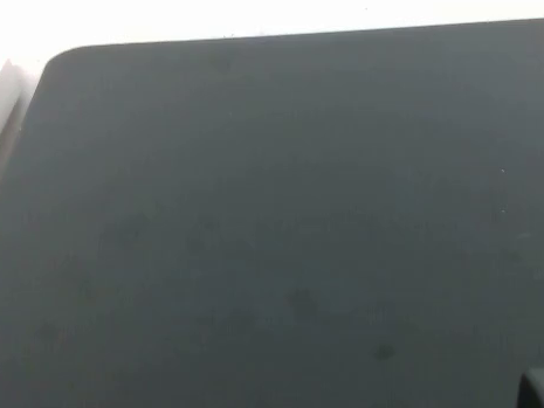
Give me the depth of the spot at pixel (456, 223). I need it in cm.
Close to 36.4 cm.
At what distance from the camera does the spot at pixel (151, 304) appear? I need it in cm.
It's roughly 33.3 cm from the lens.
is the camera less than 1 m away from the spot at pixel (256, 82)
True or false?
true
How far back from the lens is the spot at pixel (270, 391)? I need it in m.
Depth: 0.288 m.
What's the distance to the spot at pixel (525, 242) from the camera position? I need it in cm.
Close to 34.9 cm.
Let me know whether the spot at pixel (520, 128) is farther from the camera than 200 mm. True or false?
true
